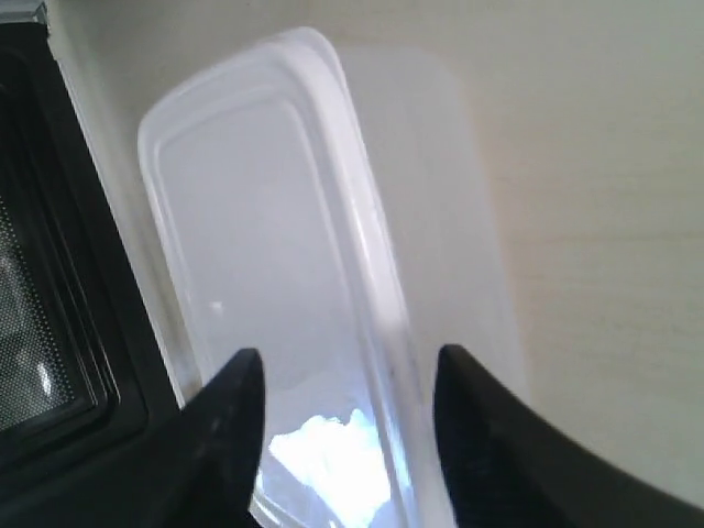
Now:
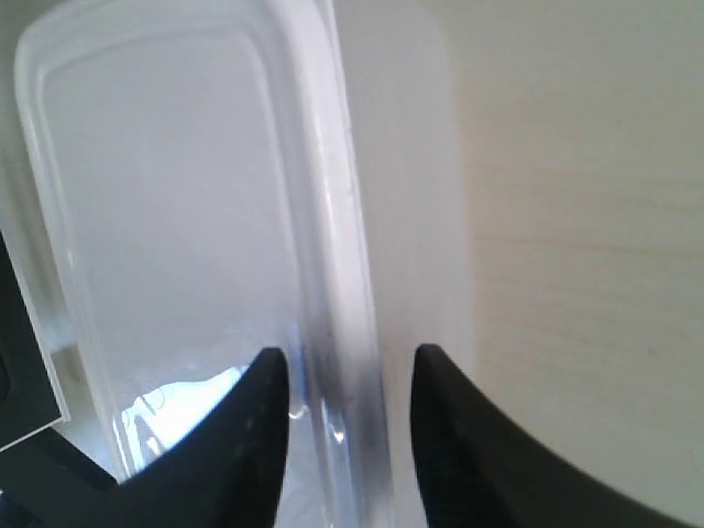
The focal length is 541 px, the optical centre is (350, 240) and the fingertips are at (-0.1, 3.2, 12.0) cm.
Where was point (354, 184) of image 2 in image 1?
[376, 201]
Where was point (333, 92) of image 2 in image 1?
[350, 132]
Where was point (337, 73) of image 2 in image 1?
[351, 117]
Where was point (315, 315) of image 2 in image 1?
[365, 329]
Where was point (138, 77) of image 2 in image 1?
[221, 142]
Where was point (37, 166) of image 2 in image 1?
[161, 226]
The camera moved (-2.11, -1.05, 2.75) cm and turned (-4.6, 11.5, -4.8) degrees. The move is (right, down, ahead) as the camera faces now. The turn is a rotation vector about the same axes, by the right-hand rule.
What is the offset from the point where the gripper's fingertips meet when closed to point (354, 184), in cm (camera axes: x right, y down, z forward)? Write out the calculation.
Same point in image 1: (376, 201)
Lens distortion: small
Without the rotation = (376, 201) rotated by (4.6, -11.5, 4.8) degrees = (272, 154)
Disparity in x = 272 − 354 = -82 px
Pixels from centre = 272 − 350 = -78 px
Depth = (focal length × move right − pixels from centre × move ahead) ÷ disparity = (541 × (-2.11) − (-78) × 2.75) ÷ (-82) = (-1141.51 − (-214.5)) ÷ (-82) = -927.01 ÷ (-82) = 11.3 cm
Right of the camera = (x − centre x) × depth ÷ focal length = (354 − 350) × 11.3 ÷ 541 = 0.1 cm
Down from the camera = (y − centre y) × depth ÷ focal length = (184 − 240) × 11.3 ÷ 541 = -1.2 cm
From the fingertips = (right, down, depth) − fingertips = (0.1, -1.2, 11.3) − (-0.1, 3.2, 12.0) = (0.2, -4.4, -0.7) cm
Between the fingers? no
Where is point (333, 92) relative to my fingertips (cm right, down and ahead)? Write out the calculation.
Same point in image 1: (350, 132)
Lens distortion: small
Without the rotation = (350, 132) rotated by (4.6, -11.5, 4.8) degrees = (250, 79)
Disparity in x = 250 − 333 = -83 px
Pixels from centre = 250 − 350 = -100 px
Depth = (focal length × move right − pixels from centre × move ahead) ÷ disparity = (541 × (-2.11) − (-100) × 2.75) ÷ (-83) = (-1141.51 − (-275)) ÷ (-83) = -866.51 ÷ (-83) = 10.4 cm
Right of the camera = (x − centre x) × depth ÷ focal length = (333 − 350) × 10.4 ÷ 541 = -0.3 cm
Down from the camera = (y − centre y) × depth ÷ focal length = (92 − 240) × 10.4 ÷ 541 = -2.8 cm
From the fingertips = (right, down, depth) − fingertips = (-0.3, -2.8, 10.4) − (-0.1, 3.2, 12.0) = (-0.2, -6.0, -1.6) cm
Between the fingers? no
